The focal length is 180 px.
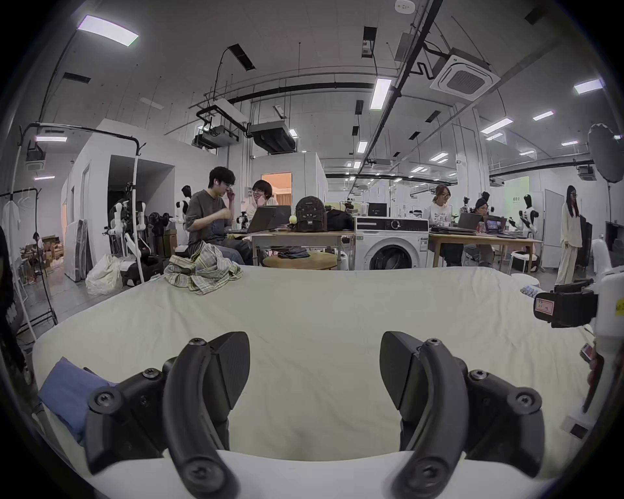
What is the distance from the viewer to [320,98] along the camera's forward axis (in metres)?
4.83

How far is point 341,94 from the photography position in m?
4.59

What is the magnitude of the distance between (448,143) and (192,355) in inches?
322.67

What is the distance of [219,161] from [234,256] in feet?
18.27

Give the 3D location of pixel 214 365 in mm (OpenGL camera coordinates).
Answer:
(-50, -59, -74)

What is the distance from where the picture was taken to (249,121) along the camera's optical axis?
190.97 inches

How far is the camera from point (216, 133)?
4.19m

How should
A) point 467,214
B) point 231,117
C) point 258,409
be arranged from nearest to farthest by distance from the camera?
1. point 258,409
2. point 467,214
3. point 231,117

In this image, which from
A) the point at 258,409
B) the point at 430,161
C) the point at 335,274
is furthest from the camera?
the point at 430,161

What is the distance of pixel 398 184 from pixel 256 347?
27.610 ft

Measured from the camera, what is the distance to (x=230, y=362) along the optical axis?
89 mm

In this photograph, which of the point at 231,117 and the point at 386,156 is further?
the point at 386,156

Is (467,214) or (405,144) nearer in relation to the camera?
(467,214)

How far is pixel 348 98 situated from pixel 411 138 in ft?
12.29

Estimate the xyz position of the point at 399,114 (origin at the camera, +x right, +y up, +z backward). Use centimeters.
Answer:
(333.2, 520.5, -532.1)

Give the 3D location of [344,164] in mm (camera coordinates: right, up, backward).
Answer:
(1395, 3734, -7484)

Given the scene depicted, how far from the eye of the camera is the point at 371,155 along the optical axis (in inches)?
289.89

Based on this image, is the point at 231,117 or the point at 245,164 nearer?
the point at 231,117

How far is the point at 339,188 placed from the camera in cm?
770.8

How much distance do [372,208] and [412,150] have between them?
3.47 meters

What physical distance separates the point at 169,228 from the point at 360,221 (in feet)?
15.19

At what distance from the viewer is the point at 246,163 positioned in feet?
18.57

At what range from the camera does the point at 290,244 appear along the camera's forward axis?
1548 mm
